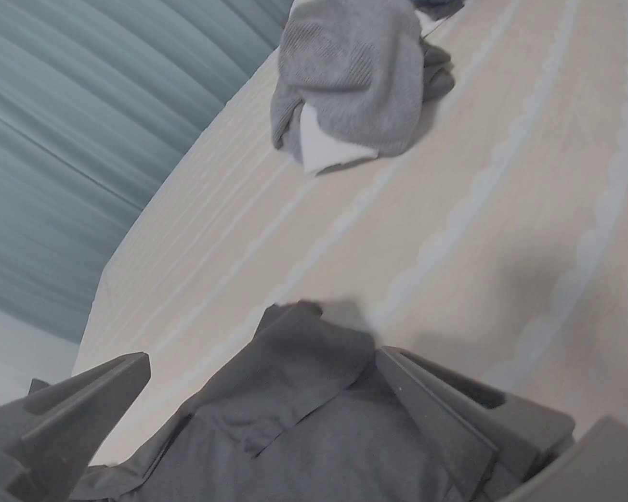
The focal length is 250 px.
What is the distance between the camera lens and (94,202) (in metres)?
1.054

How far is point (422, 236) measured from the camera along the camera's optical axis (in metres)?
0.164

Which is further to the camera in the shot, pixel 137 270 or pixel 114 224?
pixel 114 224

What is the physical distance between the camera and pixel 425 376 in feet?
0.243

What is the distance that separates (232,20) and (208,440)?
1514 millimetres

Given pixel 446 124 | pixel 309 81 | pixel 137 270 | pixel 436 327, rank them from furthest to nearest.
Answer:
pixel 137 270 > pixel 309 81 > pixel 446 124 > pixel 436 327

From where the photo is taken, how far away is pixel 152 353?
0.299 metres

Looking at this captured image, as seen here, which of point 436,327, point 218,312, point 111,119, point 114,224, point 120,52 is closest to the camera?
point 436,327

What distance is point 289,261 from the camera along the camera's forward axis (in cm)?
22.7

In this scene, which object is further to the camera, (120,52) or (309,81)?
(120,52)

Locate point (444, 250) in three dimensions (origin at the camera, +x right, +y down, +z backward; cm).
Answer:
(8.1, 0.0, -15.1)

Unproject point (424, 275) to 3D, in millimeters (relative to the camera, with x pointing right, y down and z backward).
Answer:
(68, 15, -152)

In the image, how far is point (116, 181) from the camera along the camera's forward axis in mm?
1060

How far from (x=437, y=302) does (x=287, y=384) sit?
105 millimetres

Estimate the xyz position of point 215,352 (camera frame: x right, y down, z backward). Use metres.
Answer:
(-0.093, 0.103, -0.226)

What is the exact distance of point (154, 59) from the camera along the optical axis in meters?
0.824

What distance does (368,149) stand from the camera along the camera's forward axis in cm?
20.4

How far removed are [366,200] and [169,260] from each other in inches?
15.18

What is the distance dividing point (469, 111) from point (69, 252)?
1950 millimetres

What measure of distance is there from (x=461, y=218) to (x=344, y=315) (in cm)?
9.8

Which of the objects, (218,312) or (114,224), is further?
(114,224)

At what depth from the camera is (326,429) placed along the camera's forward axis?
135 millimetres

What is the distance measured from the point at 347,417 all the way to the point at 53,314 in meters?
2.414
